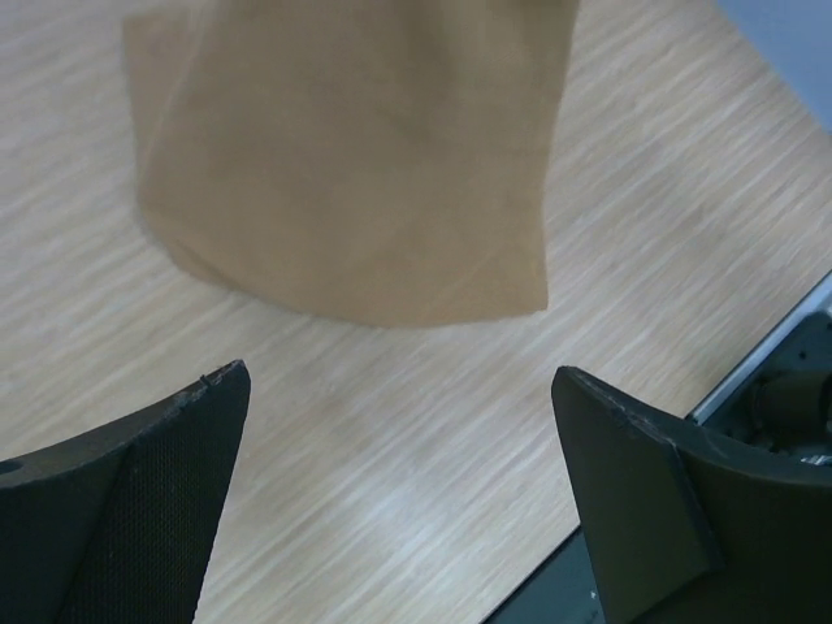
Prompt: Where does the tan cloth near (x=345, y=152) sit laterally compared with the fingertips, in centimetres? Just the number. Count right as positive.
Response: -5.0

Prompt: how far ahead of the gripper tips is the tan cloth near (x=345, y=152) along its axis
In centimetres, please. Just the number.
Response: 26.6

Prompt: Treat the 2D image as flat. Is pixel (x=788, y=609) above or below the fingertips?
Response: below

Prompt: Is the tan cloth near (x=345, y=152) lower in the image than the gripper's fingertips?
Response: no

